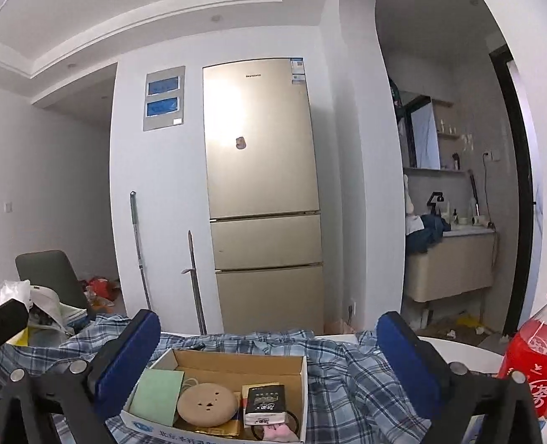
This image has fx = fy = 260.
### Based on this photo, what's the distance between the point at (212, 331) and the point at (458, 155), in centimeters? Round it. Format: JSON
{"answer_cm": 239}

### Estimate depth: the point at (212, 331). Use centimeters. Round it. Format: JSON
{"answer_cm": 173}

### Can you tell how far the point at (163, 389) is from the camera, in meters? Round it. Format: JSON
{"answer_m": 0.27}

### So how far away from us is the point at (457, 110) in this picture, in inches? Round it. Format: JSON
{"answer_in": 64}

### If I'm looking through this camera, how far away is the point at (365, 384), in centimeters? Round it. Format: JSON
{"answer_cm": 28}

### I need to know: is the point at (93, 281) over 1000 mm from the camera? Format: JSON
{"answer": true}

